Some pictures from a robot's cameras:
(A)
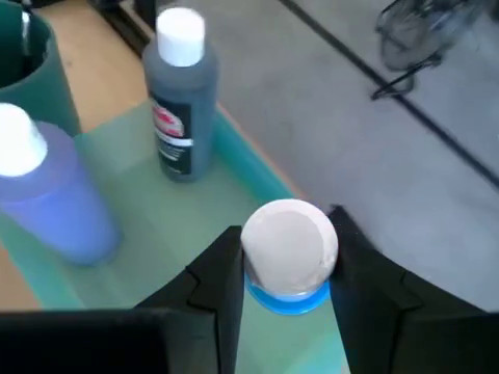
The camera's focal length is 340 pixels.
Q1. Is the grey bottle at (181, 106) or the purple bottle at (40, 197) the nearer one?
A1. The purple bottle.

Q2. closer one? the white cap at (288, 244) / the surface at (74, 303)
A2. The white cap at (288, 244).

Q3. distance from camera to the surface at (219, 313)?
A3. 6.2 cm.

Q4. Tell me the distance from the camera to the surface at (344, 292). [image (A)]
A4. 8.6 cm.

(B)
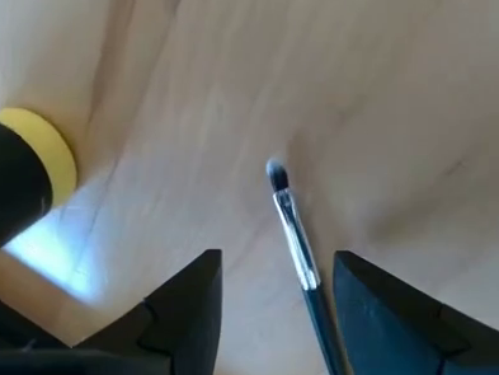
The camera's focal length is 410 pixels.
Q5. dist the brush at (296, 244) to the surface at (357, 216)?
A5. 1.9 cm.

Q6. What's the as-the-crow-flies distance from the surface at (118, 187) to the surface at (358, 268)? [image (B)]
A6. 7.6 cm.

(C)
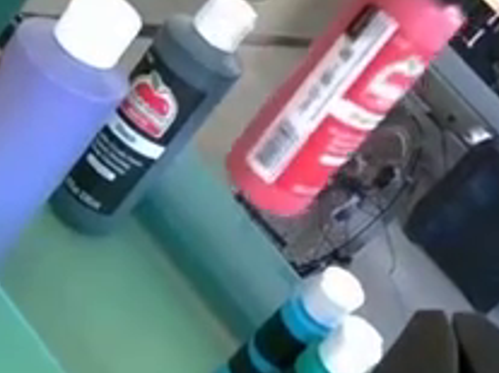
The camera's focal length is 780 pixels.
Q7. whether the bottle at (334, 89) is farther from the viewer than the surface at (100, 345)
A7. No.

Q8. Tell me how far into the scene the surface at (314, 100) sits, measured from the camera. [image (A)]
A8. 151.3 cm.

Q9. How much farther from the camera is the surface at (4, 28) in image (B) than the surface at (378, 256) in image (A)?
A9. 3.0 cm.

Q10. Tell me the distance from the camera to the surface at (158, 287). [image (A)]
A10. 28.7 cm.

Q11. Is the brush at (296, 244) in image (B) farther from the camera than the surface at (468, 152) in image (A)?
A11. No.

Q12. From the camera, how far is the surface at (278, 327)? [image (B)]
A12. 13.4 cm.

